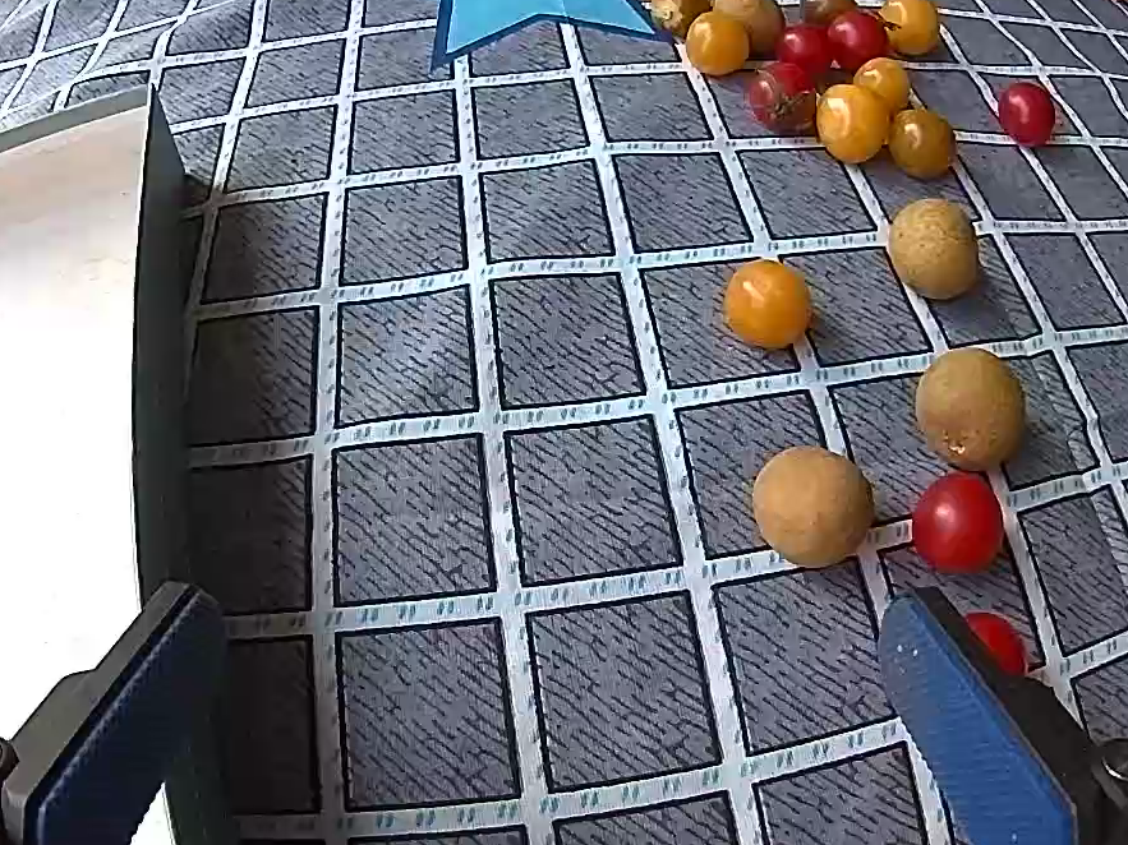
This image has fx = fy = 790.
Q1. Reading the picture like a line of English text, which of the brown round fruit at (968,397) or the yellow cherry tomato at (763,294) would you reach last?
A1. the brown round fruit

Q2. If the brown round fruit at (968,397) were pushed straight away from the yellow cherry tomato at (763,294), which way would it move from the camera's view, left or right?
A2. right

